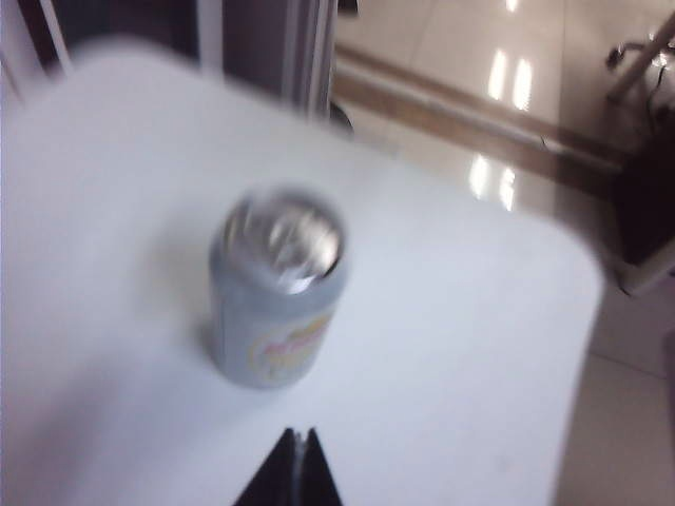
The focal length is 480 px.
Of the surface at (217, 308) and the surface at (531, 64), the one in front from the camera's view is the surface at (217, 308).
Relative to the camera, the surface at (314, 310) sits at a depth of 21.5 cm.
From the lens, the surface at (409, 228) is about 37.8 cm away.
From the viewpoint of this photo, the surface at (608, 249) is 147.1 cm away.
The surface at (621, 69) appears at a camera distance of 201.6 cm.
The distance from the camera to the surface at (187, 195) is 34.9 cm.
